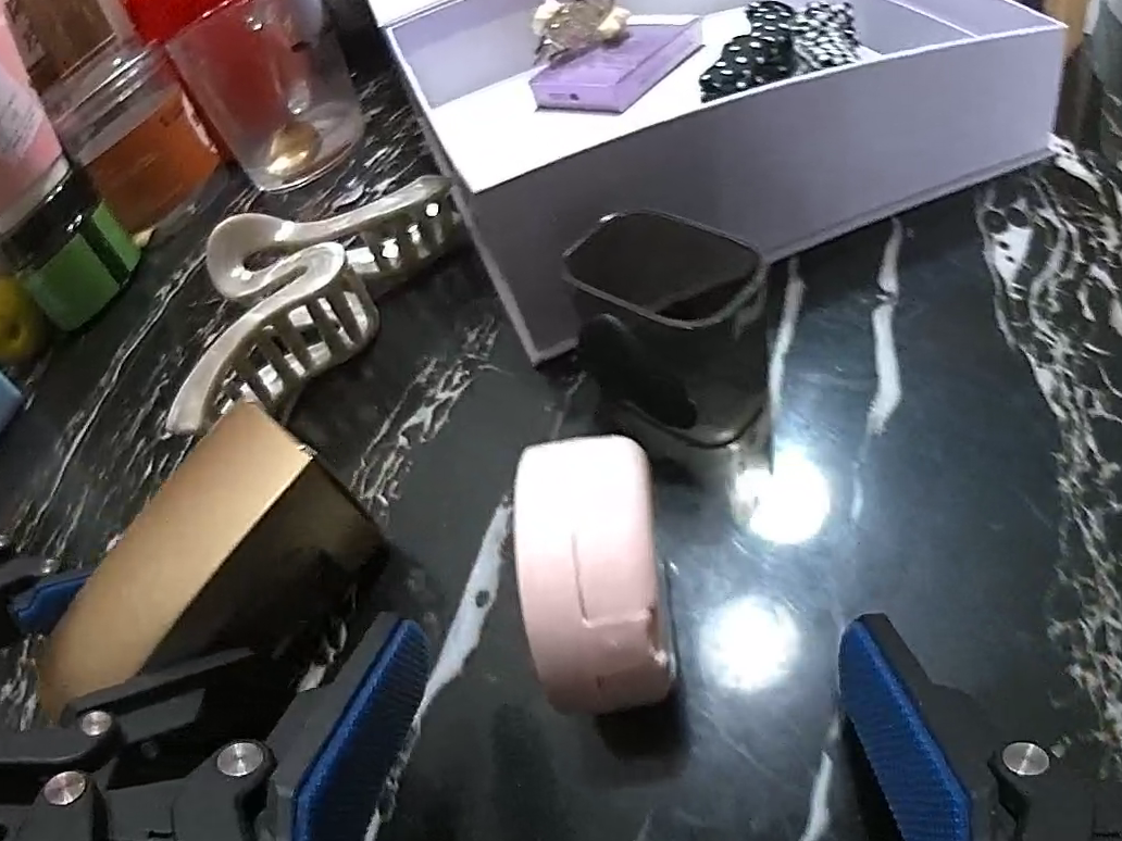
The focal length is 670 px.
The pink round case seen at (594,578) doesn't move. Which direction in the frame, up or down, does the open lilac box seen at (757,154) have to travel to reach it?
down
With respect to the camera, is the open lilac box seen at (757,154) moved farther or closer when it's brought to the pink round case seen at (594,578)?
closer
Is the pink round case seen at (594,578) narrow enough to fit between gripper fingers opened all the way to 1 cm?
no
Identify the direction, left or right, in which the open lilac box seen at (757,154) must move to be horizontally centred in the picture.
left
